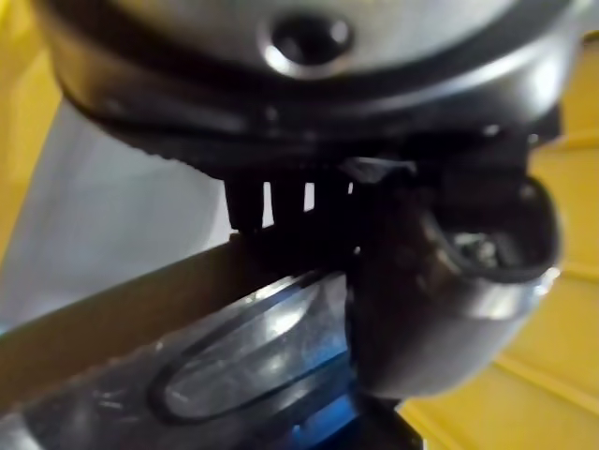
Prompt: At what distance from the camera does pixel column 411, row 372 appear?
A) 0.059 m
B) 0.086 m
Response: A) 0.059 m

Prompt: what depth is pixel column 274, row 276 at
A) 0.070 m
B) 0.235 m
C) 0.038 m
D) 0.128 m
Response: A) 0.070 m

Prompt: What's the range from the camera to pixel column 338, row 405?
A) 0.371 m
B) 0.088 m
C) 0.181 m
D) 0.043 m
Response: B) 0.088 m

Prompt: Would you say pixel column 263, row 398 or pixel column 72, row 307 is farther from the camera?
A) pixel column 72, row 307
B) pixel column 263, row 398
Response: B) pixel column 263, row 398

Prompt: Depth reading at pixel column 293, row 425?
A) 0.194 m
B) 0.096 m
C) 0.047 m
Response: B) 0.096 m

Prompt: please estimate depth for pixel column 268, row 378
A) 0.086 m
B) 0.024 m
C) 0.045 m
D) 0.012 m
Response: A) 0.086 m

